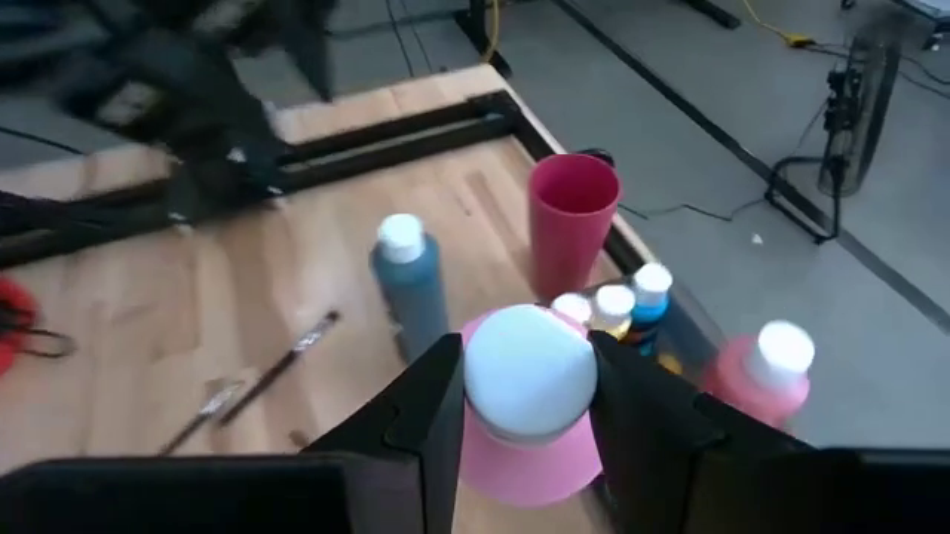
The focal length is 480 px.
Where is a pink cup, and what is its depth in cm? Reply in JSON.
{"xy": [575, 183], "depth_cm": 42.5}
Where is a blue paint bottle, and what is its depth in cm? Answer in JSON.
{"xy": [404, 258], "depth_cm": 31.7}
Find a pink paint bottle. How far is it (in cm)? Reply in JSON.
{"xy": [757, 376], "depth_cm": 26.5}
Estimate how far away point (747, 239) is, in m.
1.63
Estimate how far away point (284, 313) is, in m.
0.47
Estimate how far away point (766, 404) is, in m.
0.26
